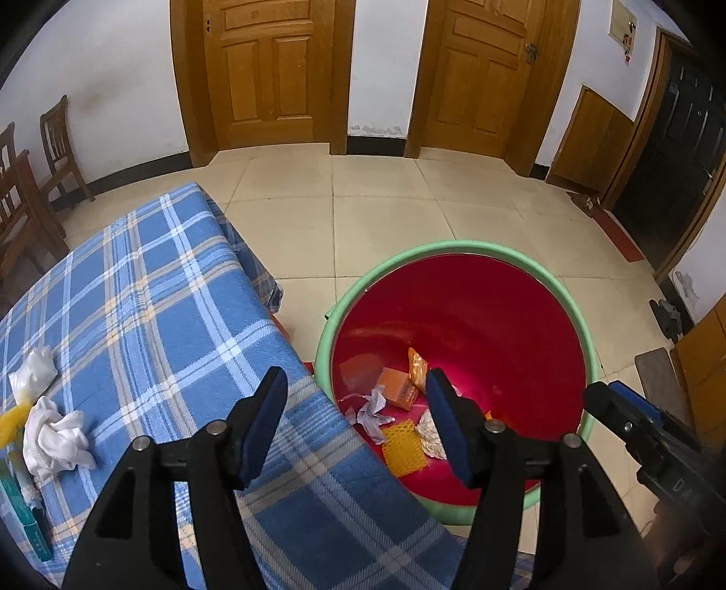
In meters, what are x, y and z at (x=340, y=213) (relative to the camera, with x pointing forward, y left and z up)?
(1.143, 0.080, 0.369)

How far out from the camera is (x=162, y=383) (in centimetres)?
13.8

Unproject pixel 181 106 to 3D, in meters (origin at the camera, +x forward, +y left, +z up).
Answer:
(1.049, 1.015, 1.104)

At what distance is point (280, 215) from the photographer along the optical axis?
1.11m

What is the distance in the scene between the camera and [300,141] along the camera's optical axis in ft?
5.17

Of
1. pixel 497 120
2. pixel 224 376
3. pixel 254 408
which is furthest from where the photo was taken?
pixel 497 120

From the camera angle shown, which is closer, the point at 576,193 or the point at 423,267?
the point at 423,267

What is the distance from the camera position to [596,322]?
88.9 centimetres

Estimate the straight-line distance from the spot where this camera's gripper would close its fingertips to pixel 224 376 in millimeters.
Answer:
82

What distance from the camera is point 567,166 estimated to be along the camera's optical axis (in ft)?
4.96

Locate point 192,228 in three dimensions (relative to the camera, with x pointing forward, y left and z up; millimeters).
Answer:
(224, 158, 68)

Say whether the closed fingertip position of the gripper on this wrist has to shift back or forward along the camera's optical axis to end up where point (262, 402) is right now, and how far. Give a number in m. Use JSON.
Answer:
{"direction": "back", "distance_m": 0.041}

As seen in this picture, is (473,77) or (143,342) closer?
(143,342)

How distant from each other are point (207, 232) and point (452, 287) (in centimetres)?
25.3

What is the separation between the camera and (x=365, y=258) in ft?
3.25

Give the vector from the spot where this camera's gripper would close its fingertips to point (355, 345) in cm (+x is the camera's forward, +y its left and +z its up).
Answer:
(14.8, 0.4, -1.0)

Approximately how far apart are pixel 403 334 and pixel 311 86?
163.7cm

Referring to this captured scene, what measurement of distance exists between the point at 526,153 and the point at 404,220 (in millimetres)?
1265

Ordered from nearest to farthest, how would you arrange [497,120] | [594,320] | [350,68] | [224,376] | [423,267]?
[224,376] → [423,267] → [594,320] → [350,68] → [497,120]

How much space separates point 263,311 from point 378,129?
1.58 m

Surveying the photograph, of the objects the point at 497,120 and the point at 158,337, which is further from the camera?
the point at 497,120

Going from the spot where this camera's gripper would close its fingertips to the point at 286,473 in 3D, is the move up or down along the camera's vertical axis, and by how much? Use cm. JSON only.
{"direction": "down", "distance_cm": 5.2}

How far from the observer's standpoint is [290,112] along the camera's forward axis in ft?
4.63

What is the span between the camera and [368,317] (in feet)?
0.89

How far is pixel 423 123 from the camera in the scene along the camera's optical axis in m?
1.37

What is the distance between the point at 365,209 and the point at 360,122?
63.2 cm

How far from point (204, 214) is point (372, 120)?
1.46m
